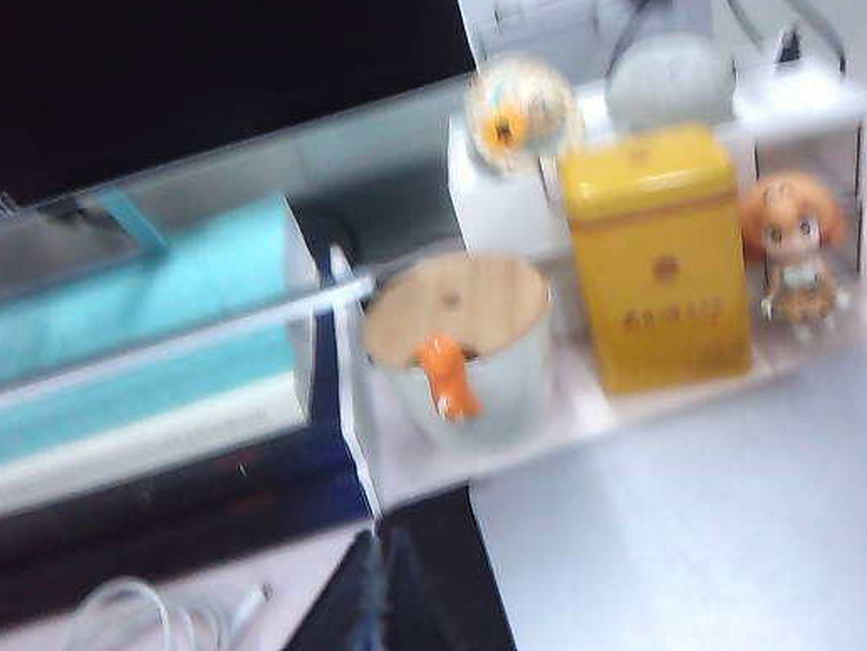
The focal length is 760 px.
- sideways alignment to the laptop (centimetres): right: 15
- gripper advance to level with the yellow tin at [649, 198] (centimetres): 28
- the yellow tin left or right of hand: right
- jaw tips to the laptop forward along the tool axis (centimetres): 16
